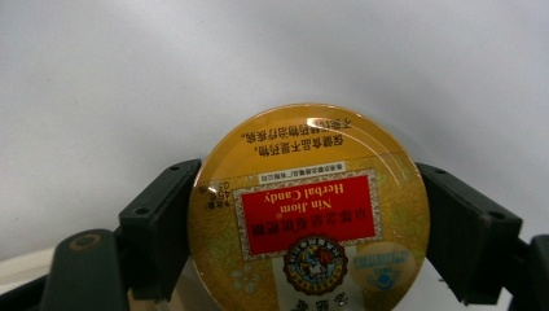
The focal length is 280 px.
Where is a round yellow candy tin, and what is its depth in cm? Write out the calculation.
Location: (310, 207)
Edges: (189, 207), (427, 207)
Size in the image = 427 − 189 = 238 px
Actual size ≈ 6.4 cm
Depth = focal length × actual size / size in the image = 280 × 6.4 / 238 = 7.5 cm
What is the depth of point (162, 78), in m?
0.103
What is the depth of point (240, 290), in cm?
7.6
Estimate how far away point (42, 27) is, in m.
0.101
